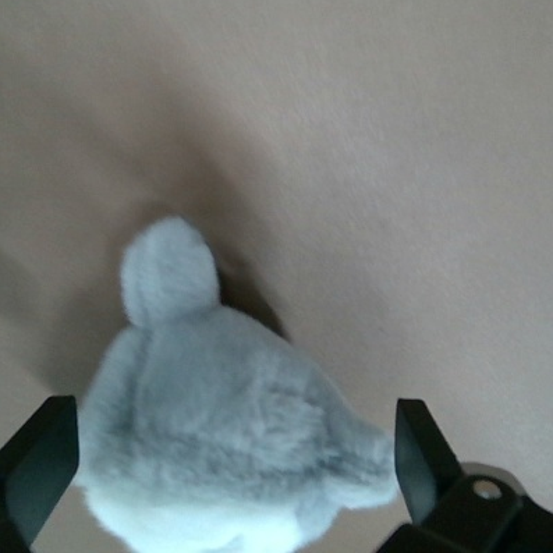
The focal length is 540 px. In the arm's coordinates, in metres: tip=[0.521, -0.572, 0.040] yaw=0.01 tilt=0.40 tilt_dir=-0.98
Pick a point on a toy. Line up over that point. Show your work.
Toy: at (226, 429)
Spot straight below the gripper: (236, 428)
Gap right in the picture ≈ -0.005 m
Gap up in the picture ≈ 0.013 m
Picture right, in the arm's axes = (cos(yaw), sin(yaw)) = (cos(0.01), sin(0.01)) = (1.000, 0.010)
Picture up, in the arm's axes = (-sin(yaw), cos(yaw)) = (-0.010, 1.000)
Move = gap right * picture right + gap up * picture up = -0.005 * (1.000, 0.010) + 0.013 * (-0.010, 1.000) = (-0.005, 0.013) m
Goal = tip + move = (0.521, -0.572) + (-0.005, 0.013) = (0.516, -0.559) m
Length of the move = sqrt((-0.005)^2 + 0.013^2) = 0.014 m
Lined up already (within 0.02 m)? 0.014 < 0.02, so yes
